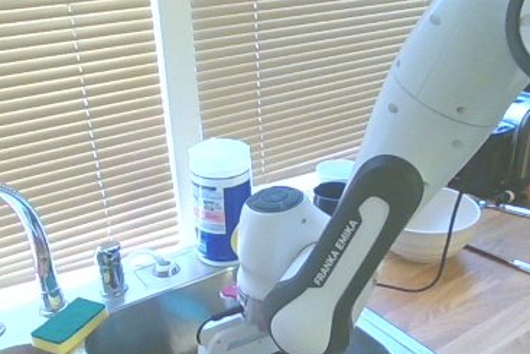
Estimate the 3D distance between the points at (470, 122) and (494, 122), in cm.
3.0
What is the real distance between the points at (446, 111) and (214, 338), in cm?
41.0
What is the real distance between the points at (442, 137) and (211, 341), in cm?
39.6
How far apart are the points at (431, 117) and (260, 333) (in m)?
0.401
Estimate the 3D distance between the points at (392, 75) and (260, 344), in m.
0.419
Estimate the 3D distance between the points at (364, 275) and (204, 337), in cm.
27.8
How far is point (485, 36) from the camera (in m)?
0.434
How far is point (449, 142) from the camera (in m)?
0.485
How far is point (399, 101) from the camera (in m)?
0.495
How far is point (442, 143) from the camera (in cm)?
48.6
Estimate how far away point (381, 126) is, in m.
0.507
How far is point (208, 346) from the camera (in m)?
0.726
